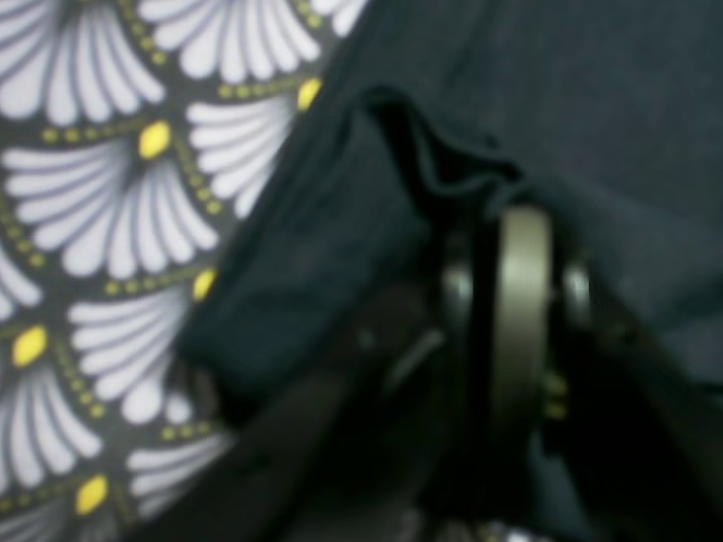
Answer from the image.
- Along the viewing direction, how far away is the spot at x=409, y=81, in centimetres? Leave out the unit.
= 12.1
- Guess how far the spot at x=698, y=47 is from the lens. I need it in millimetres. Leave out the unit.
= 128
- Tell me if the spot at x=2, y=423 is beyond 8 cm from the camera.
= yes
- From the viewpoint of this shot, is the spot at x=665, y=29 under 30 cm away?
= yes
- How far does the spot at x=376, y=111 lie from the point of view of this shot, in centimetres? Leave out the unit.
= 11.8
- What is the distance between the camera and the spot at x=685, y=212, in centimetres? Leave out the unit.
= 12.6
